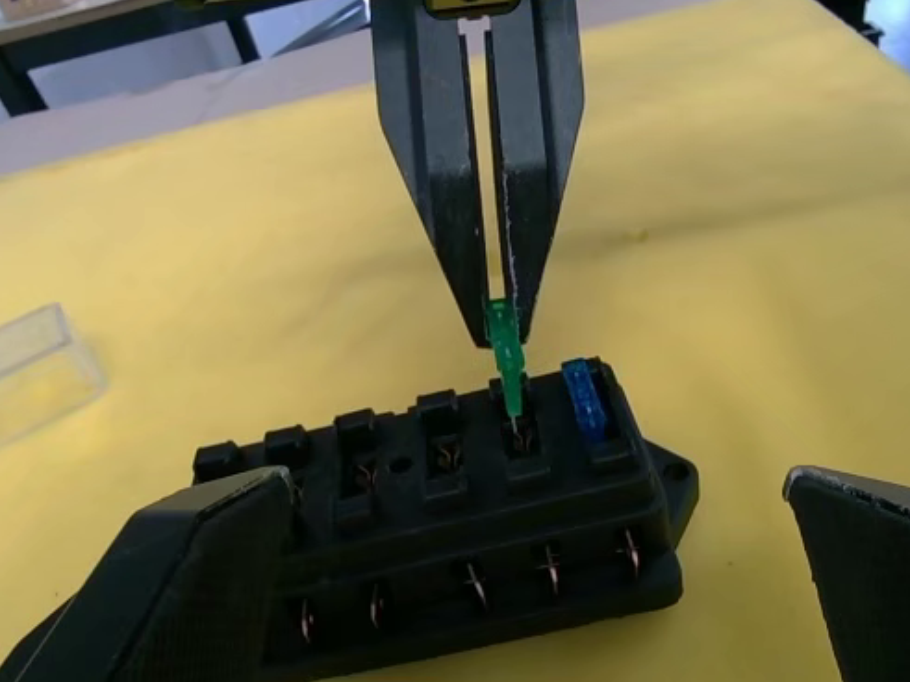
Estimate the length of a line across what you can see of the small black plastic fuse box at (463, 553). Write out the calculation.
Real span ~ 5.0 cm
Edges: (427, 395), (484, 644)
Span in the image = sqrt((484 - 427)**2 + (644 - 395)**2) = 255 px
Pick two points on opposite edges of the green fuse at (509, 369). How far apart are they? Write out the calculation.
Real span ~ 2.2 cm
Edges: (498, 301), (518, 416)
Span in the image = sqrt((518 - 498)**2 + (416 - 301)**2) = 117 px
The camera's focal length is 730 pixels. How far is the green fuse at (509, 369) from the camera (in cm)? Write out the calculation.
Depth = focal length * real span / span in the image = 730 * 2.2 / 117 = 13.7 cm
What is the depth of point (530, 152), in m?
0.128
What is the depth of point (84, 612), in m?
0.063
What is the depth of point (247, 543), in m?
0.085
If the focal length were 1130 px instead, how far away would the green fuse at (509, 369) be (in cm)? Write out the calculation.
Depth = focal length * real span / span in the image = 1130 * 2.2 / 117 = 21.2 cm
